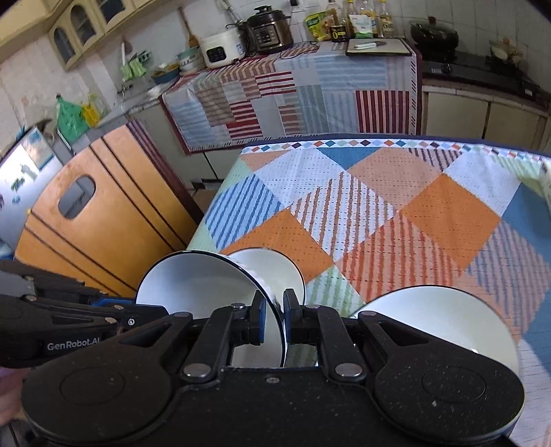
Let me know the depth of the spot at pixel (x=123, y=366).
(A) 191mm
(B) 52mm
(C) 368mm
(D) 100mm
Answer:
(B)
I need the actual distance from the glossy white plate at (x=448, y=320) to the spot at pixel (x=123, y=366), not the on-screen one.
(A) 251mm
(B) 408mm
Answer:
(A)
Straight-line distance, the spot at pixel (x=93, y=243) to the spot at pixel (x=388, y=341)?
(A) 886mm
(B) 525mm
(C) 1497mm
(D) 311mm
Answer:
(B)
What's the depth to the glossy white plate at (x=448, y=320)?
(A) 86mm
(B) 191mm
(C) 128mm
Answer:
(B)
